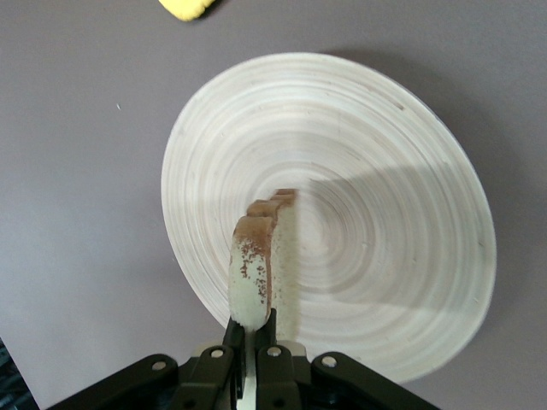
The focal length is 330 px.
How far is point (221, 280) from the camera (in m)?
0.359
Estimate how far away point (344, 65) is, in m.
0.212
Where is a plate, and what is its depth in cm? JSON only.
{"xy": [397, 239], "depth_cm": 25.6}
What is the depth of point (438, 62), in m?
0.225
